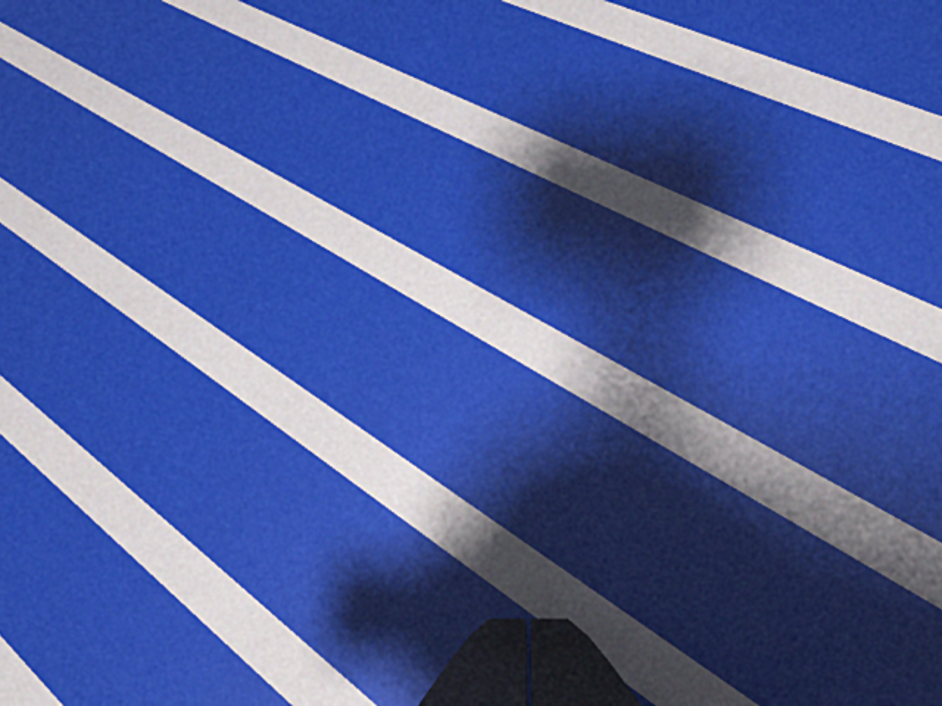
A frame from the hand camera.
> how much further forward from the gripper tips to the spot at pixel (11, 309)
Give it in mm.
69 mm
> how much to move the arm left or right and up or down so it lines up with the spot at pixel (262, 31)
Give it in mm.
83 mm to the left, then 141 mm up
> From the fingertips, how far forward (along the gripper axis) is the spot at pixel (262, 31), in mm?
99 mm
